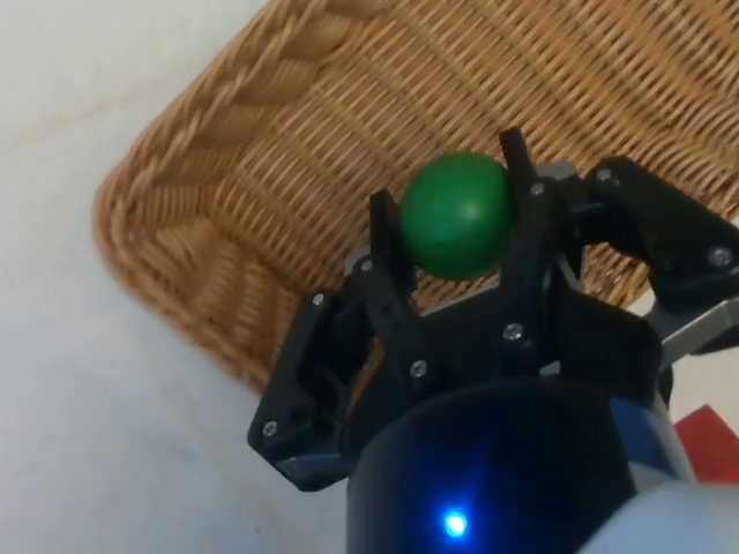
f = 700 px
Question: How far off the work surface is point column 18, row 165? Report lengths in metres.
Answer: It's 0.00 metres up.

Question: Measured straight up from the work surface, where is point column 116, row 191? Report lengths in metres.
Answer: Its height is 0.06 metres.

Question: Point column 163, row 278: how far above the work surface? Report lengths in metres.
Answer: It's 0.05 metres up.

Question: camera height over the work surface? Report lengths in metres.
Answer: It's 0.33 metres up.

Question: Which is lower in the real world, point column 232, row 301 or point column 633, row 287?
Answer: It's point column 232, row 301.

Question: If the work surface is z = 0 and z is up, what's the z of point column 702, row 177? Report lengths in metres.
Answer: It's 0.02 metres up.

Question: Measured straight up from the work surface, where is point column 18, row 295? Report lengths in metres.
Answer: It's 0.00 metres up.

